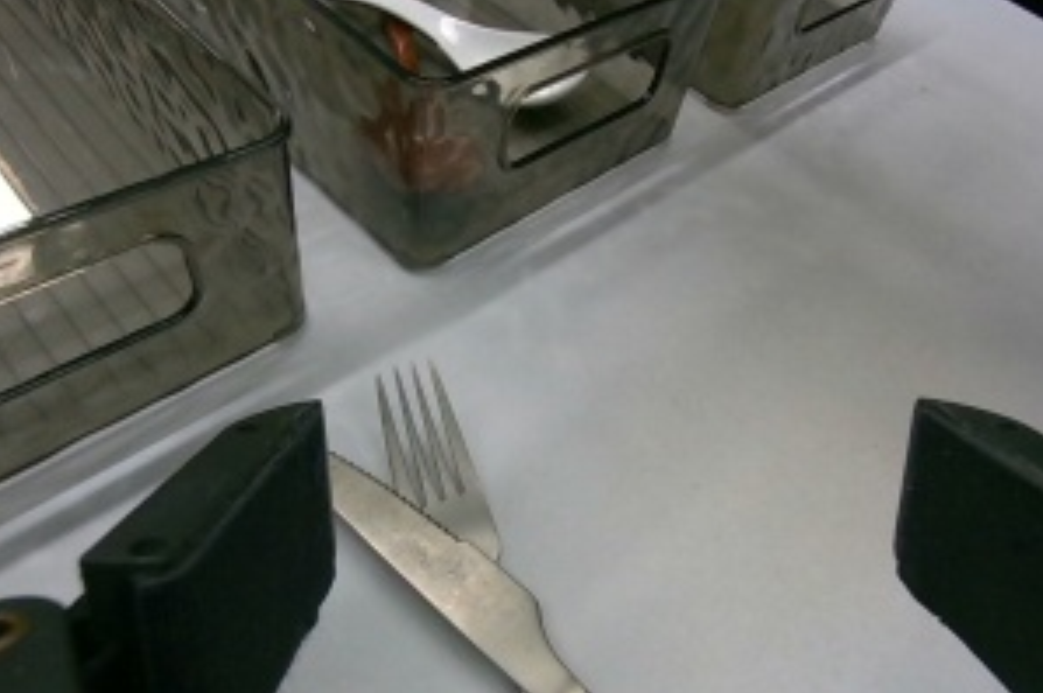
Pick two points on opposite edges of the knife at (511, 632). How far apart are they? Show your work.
Actual size ≈ 1.8 cm
Edges: (489, 656), (537, 605)
Apparent size = √((537 − 489)² + (656 − 605)²) = 70 px
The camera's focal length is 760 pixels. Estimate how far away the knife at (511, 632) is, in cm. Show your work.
Depth = focal length × actual size ÷ apparent size = 760 × 1.8 ÷ 70 = 19.5 cm
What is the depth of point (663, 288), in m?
0.287
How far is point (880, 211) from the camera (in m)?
0.339
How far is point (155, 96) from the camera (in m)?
0.252
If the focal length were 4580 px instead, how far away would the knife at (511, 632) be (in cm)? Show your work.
Depth = focal length × actual size ÷ apparent size = 4580 × 1.8 ÷ 70 = 117.8 cm
